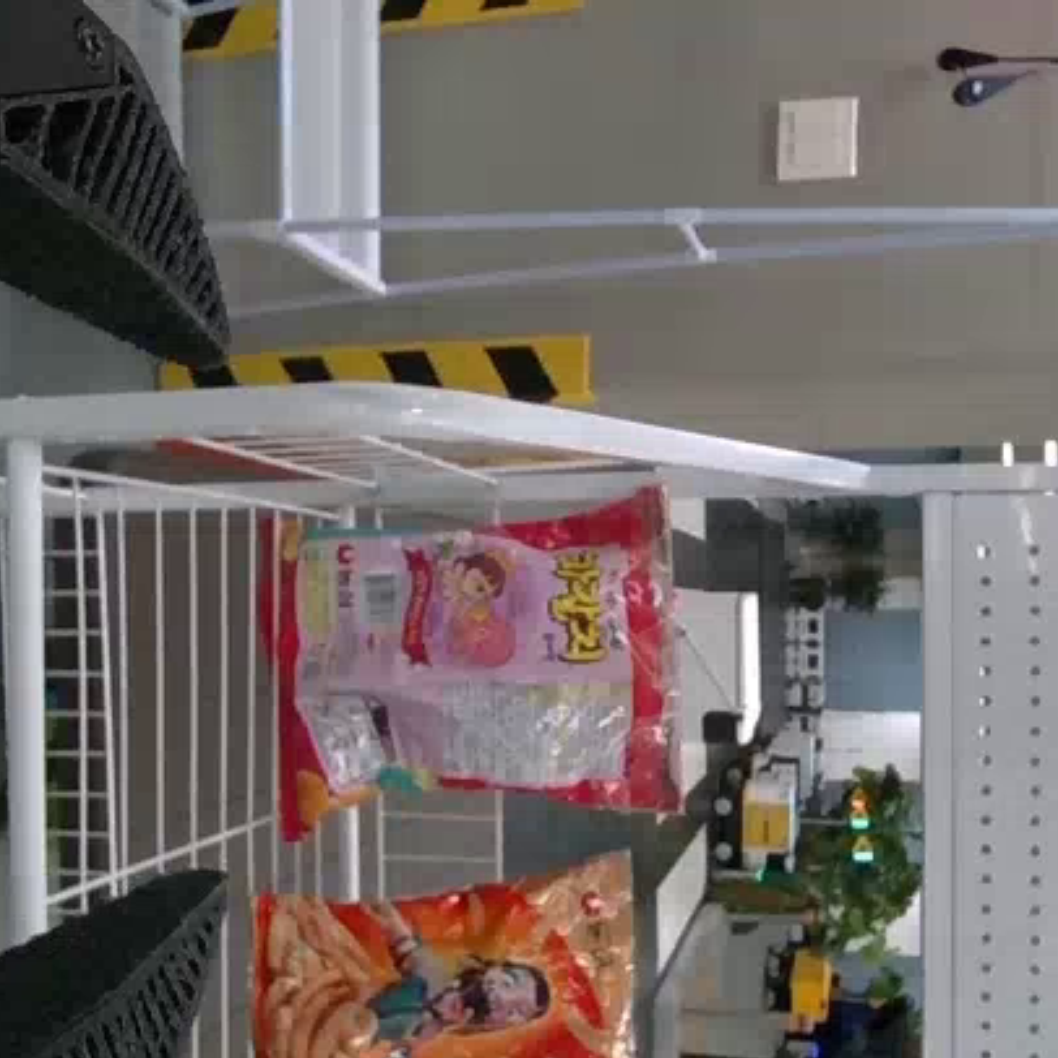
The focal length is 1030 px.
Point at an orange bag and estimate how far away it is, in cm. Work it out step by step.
Location: (488, 991)
Endpoints: (257, 1054), (629, 1008)
Size in the image = sqrt((629 - 257)**2 + (1054 - 1008)**2) = 375 px
Physical size ~ 19.7 cm
Distance from the camera = focal length * physical size / size in the image = 1030 * 19.7 / 375 = 54.1 cm
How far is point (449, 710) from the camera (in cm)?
52.3
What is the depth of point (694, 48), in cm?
156.6
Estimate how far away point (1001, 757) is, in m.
0.543
